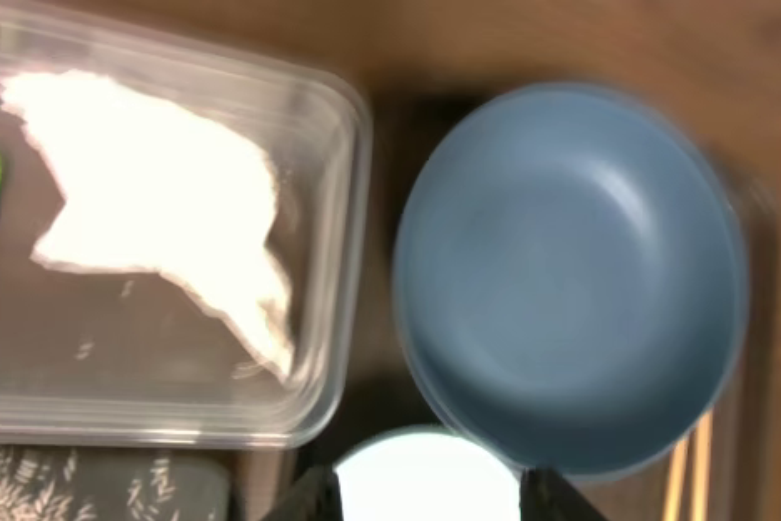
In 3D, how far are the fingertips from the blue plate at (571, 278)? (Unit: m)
0.249 m
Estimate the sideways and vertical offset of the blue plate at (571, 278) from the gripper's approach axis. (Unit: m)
right by 0.083 m / down by 0.058 m
